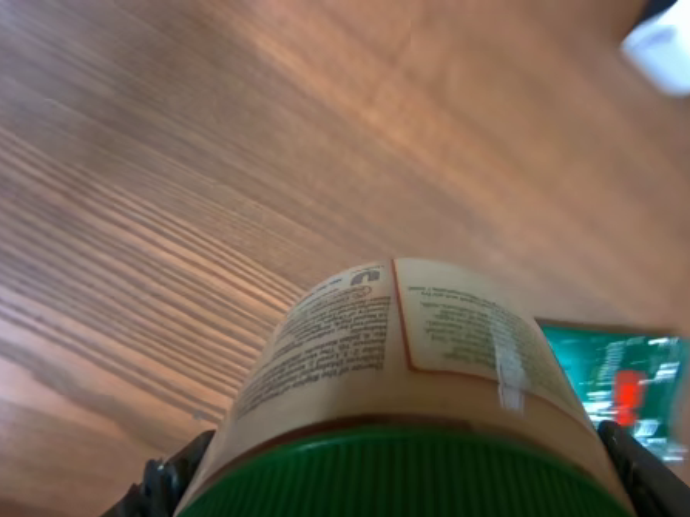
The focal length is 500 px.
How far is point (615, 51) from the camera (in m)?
0.429
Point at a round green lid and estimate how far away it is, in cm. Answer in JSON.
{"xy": [525, 511], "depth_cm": 5.8}
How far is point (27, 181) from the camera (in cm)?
29.5
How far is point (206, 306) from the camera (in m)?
0.345
